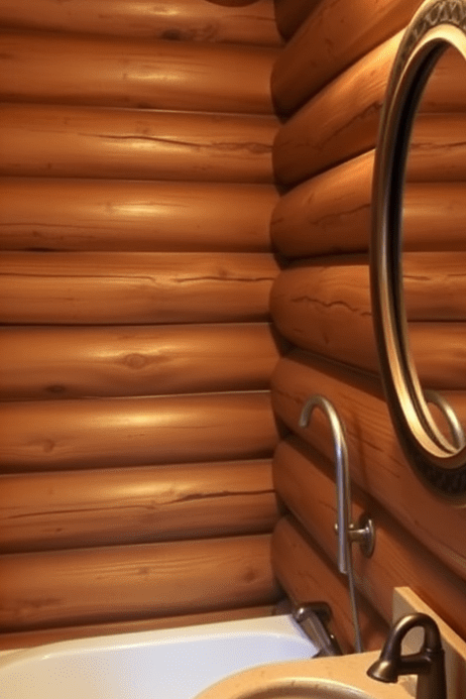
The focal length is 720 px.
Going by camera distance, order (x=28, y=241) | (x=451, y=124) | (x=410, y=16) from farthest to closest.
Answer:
(x=28, y=241) > (x=410, y=16) > (x=451, y=124)

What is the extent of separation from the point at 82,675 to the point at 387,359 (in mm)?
1344

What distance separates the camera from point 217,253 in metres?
2.33

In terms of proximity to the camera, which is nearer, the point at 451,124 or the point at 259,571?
the point at 451,124

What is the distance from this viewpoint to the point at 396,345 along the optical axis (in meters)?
1.44

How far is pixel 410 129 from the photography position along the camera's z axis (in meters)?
1.40

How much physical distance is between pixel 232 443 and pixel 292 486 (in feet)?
0.82

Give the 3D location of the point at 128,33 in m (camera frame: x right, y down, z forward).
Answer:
(-0.33, -0.98, 2.23)

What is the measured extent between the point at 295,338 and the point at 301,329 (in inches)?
3.4

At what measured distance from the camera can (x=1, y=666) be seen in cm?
197

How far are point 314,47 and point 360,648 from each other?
1.53 metres

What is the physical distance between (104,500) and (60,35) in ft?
4.72

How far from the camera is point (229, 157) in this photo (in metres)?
2.31

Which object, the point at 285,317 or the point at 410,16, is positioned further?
the point at 285,317

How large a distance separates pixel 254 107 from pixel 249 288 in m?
0.59

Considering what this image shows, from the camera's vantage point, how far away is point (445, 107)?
1251 mm

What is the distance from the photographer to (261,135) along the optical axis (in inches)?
92.5

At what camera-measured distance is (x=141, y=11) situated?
2222mm

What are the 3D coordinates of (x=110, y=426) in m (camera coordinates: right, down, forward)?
(-0.38, 0.24, 2.18)

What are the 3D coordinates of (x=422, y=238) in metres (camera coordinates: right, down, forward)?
(0.35, -0.21, 1.38)

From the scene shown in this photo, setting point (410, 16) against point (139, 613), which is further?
point (139, 613)

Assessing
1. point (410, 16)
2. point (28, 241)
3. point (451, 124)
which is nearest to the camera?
point (451, 124)

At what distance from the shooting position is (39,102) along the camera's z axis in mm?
2174
